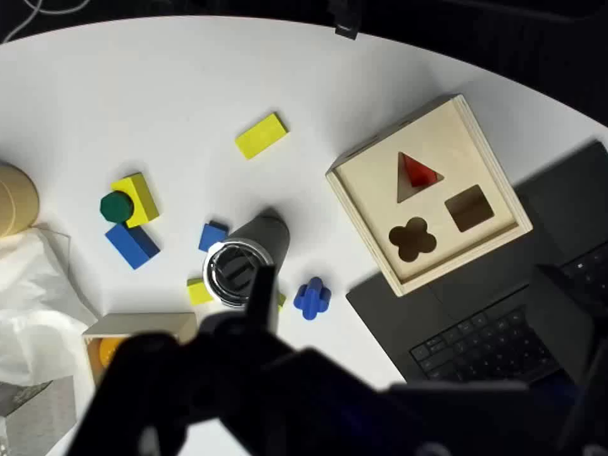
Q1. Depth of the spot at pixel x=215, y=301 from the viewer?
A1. around 0.630 m

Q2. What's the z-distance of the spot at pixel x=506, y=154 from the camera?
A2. around 0.529 m

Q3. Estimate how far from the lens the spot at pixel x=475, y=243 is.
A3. around 0.453 m

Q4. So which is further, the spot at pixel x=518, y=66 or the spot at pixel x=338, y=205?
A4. the spot at pixel x=518, y=66

